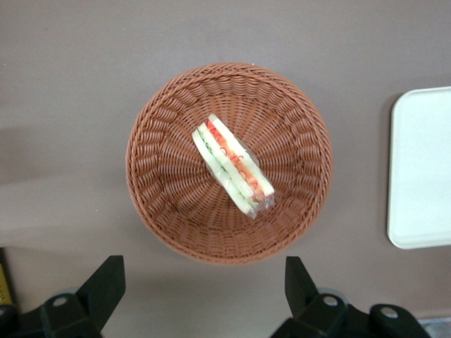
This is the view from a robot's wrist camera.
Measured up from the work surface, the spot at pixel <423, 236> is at 0.0 cm.
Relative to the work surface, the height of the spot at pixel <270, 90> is 4.3 cm.
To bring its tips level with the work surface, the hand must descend 28.5 cm.
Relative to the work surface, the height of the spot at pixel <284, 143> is 1.5 cm.
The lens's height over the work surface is 43.4 cm.
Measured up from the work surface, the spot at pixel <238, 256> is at 4.8 cm.
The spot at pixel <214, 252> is 4.4 cm above the work surface.
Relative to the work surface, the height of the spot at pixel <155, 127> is 3.4 cm.
